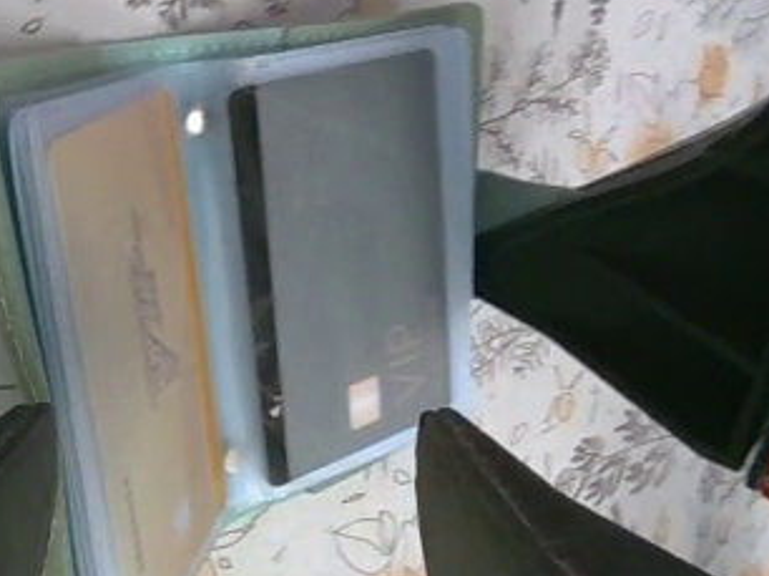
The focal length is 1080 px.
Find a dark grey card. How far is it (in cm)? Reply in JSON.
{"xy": [332, 129], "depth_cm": 22.4}
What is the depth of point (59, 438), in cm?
16.8
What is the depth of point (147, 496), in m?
0.193
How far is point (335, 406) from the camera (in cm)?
23.9
